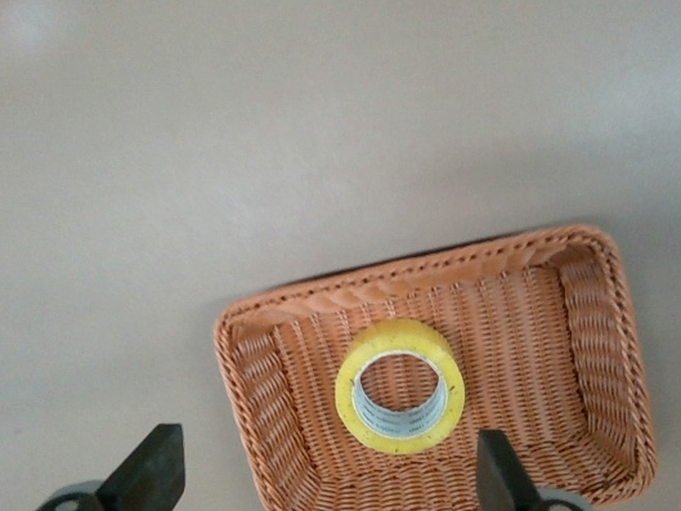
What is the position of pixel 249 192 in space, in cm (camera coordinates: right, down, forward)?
(-8.6, -5.9, 47.7)

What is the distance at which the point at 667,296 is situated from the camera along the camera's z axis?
0.443 metres

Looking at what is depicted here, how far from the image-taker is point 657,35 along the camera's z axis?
417mm

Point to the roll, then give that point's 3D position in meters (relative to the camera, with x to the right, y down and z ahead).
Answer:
[399, 384], at (0.058, 0.126, 0.482)

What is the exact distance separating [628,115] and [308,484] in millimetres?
459

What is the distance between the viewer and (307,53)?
17.88 inches

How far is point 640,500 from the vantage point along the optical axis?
47.0 centimetres

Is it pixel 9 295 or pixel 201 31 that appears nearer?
pixel 201 31

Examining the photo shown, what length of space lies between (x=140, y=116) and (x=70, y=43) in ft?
0.307

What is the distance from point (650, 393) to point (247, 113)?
1.517 ft

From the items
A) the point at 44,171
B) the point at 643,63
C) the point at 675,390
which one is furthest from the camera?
the point at 44,171

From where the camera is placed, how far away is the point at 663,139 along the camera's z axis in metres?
0.427

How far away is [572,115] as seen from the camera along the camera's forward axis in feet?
1.422

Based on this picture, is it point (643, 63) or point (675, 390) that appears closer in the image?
point (643, 63)

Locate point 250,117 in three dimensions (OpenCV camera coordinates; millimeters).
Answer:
(-83, -127, 468)

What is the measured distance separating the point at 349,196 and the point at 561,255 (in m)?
0.195

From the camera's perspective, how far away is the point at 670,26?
0.415 metres

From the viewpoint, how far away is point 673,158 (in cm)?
42.8
